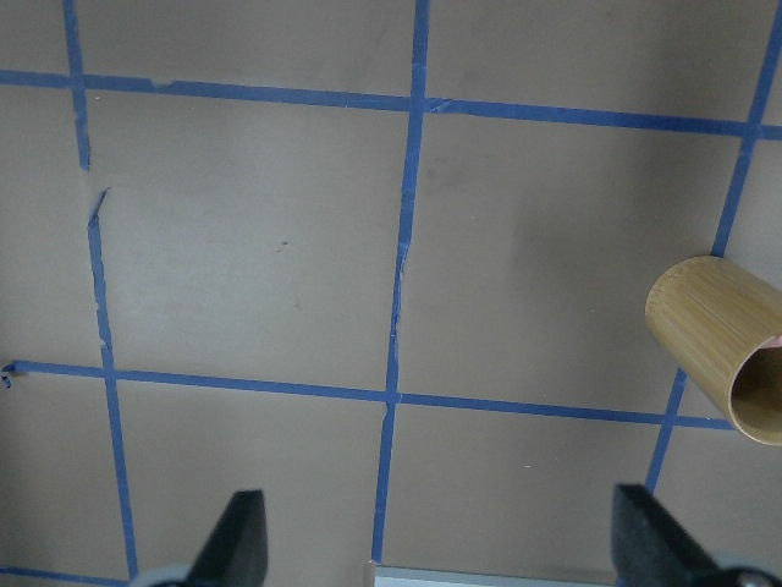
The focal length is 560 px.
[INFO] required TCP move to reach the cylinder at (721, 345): Right 19 centimeters; up 1 centimeter; forward 19 centimeters.
